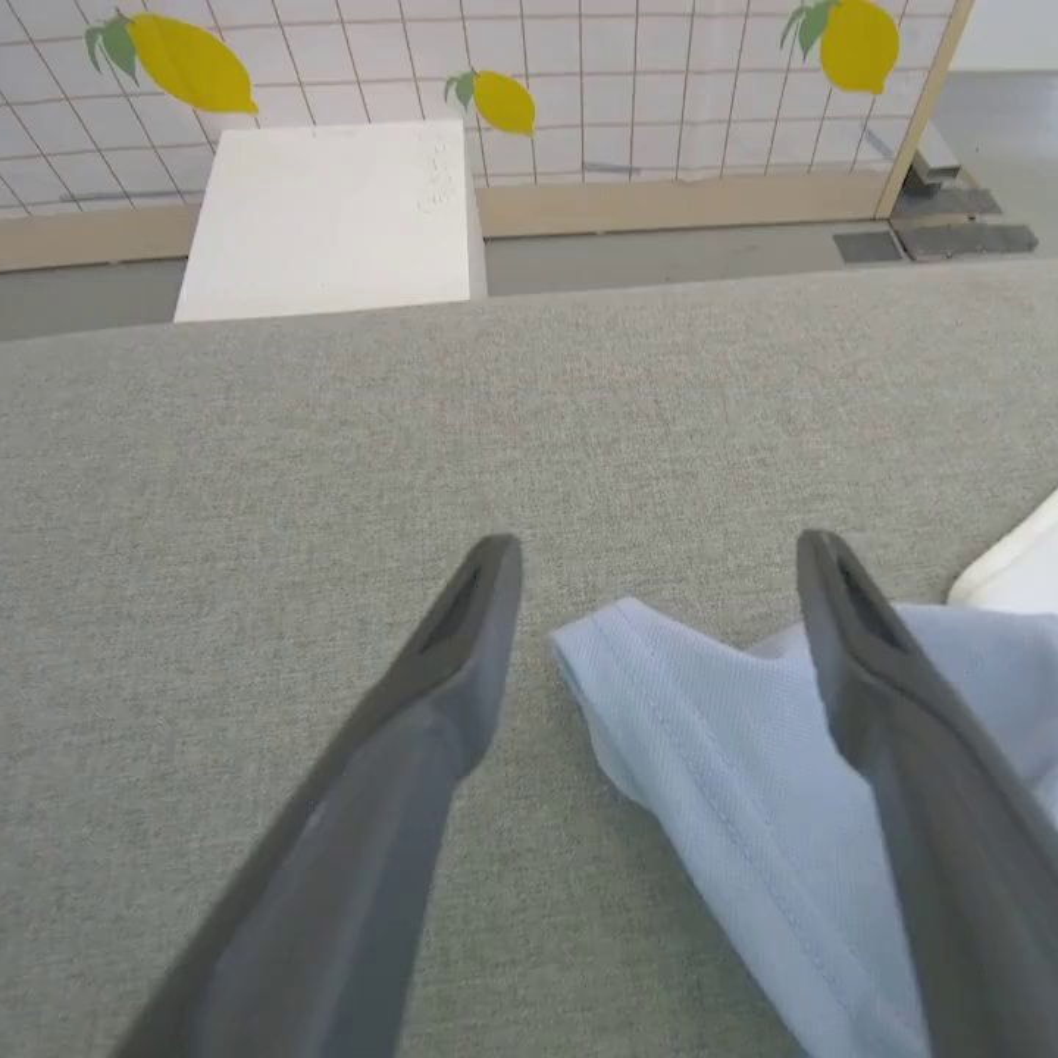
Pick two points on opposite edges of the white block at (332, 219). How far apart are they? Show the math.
True size ~ 23.3 cm
Opposite edges: (197, 226), (475, 212)
Apparent size = sqrt((475 - 197)**2 + (226 - 212)**2) = 278 px
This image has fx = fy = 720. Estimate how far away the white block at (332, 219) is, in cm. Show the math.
Depth = focal length * true size / apparent size = 720 * 23.3 / 278 = 60.3 cm
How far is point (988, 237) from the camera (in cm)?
86.4
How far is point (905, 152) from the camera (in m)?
0.787
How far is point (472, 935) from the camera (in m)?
0.152
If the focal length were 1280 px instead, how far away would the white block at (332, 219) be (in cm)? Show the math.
Depth = focal length * true size / apparent size = 1280 * 23.3 / 278 = 107.3 cm
